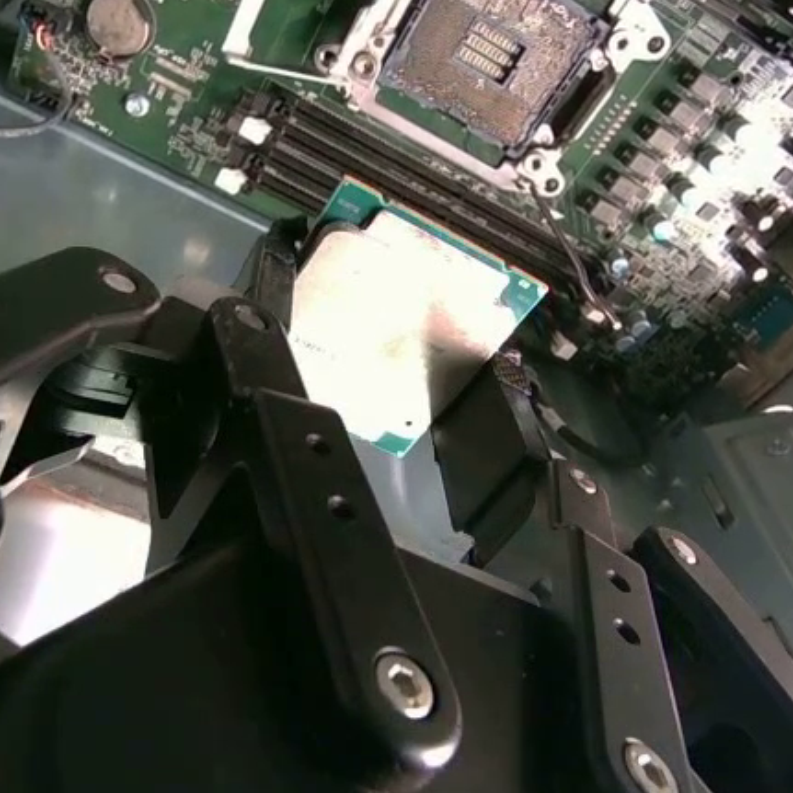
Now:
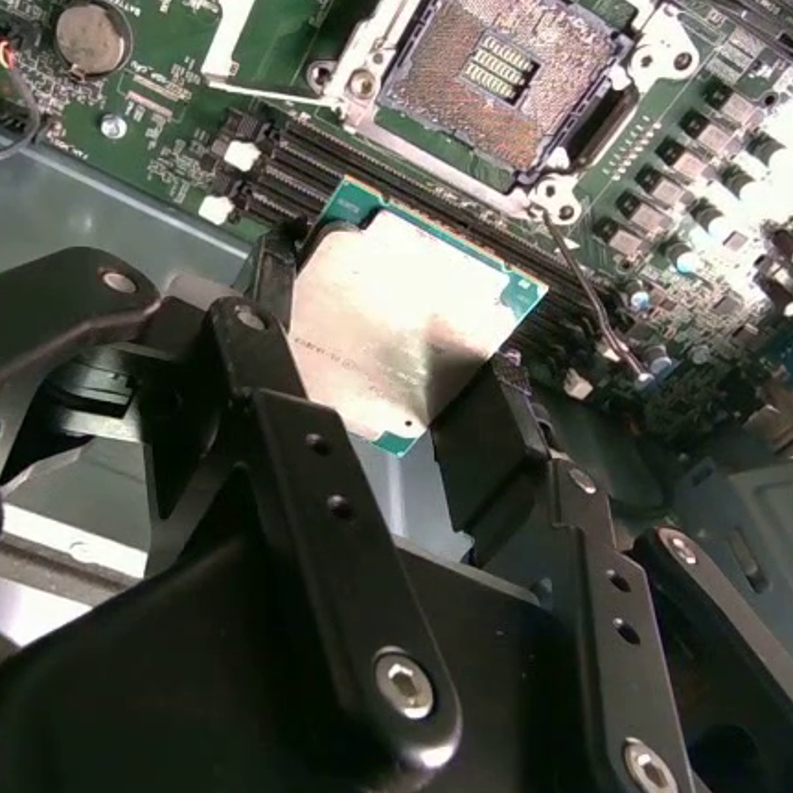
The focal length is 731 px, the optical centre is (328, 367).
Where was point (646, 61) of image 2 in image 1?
[622, 44]
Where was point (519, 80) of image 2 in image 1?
[507, 61]
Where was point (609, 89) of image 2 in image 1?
[589, 70]
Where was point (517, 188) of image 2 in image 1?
[506, 162]
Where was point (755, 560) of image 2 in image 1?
[723, 500]
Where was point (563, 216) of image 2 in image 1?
[549, 188]
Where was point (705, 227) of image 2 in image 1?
[679, 198]
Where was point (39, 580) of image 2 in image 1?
[84, 482]
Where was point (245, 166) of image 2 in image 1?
[258, 140]
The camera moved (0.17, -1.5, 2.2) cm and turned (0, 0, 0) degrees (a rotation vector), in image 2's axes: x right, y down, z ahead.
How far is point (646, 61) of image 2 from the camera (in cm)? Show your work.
Match in image 1: (622, 44)
Lens distortion: small
Corrected for the turn = (622, 44) rotated by (0, 0, 0) degrees = (622, 44)
Disparity in x = 622 - 646 = -24 px
Pixels from centre = 622 - 328 = 294 px
Depth = (focal length * move right - pixels from centre * move ahead) / disparity = (731 * 0.17 - 294 * 2.2) / (-24) = (124.27 - 646.8) / (-24) = -522.53 / (-24) = 21.8 cm
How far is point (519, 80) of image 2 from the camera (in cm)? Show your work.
Match in image 1: (507, 61)
Lens distortion: small
Corrected for the turn = (507, 61) rotated by (0, 0, 0) degrees = (507, 61)
Disparity in y = 61 - 80 = -19 px
Pixels from centre = 61 - 367 = -306 px
Depth = (focal length * move down - pixels from centre * move ahead) / disparity = (731 * (-1.5) - (-306) * 2.2) / (-19) = (-1096.5 - (-673.2)) / (-19) = -423.3 / (-19) = 22.3 cm
